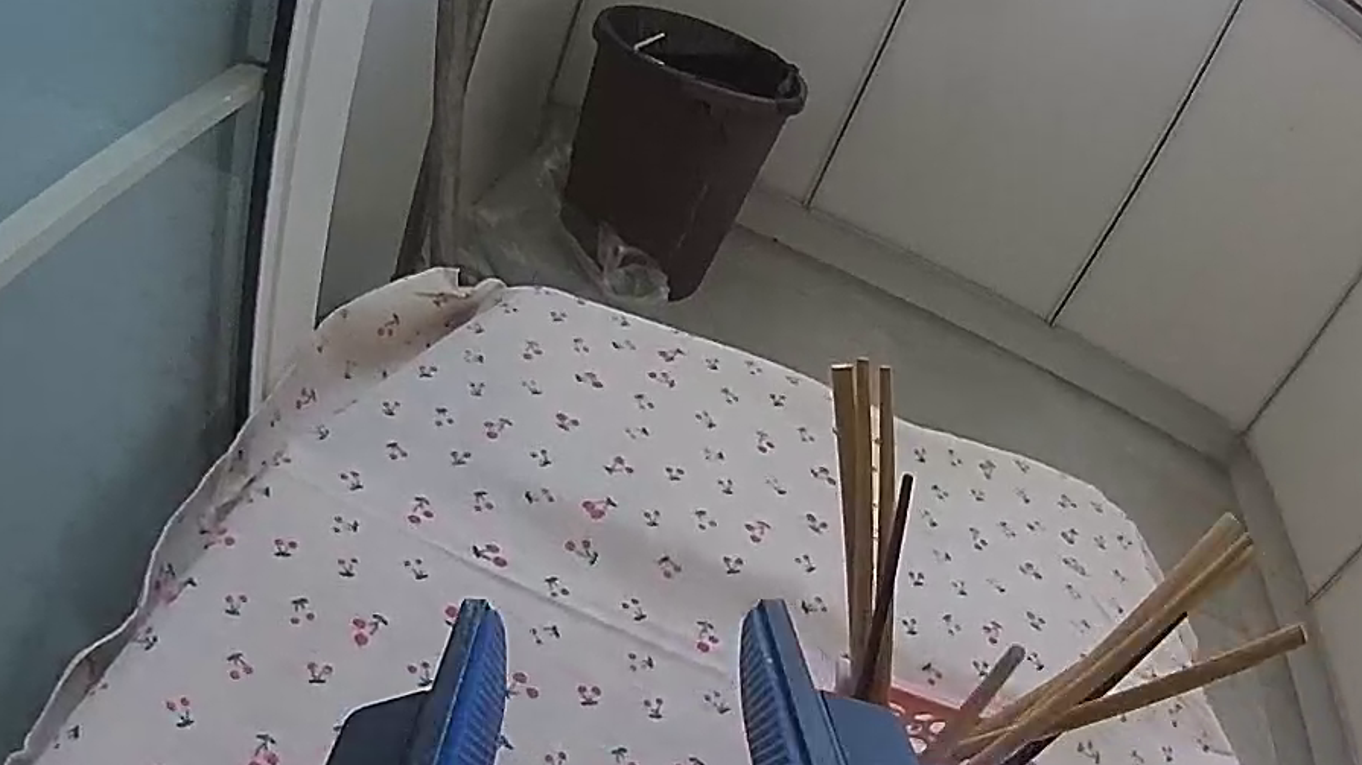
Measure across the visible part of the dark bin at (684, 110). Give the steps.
Actual span ~ 21.5 cm
Edge pixels: (586, 97), (748, 190)
Span in pixels = sqrt((748 - 586)**2 + (190 - 97)**2) = 187 px
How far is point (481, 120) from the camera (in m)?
1.03
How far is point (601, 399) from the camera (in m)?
0.56
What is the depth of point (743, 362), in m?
0.62
